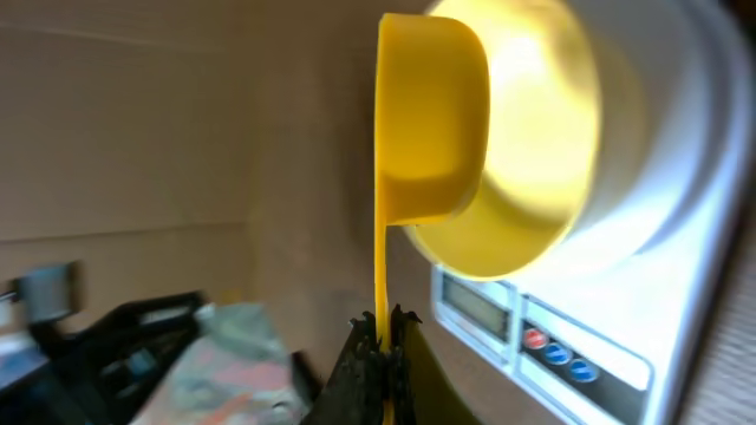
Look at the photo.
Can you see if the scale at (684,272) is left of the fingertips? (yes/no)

No

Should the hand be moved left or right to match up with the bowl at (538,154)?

right

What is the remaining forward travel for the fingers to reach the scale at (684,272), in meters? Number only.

0.049

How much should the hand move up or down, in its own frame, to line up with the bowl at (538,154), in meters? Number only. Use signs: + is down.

-0.022

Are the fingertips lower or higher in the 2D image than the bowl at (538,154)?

Lower

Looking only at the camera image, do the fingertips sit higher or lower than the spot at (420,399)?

Higher

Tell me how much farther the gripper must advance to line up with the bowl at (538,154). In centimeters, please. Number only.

10.0

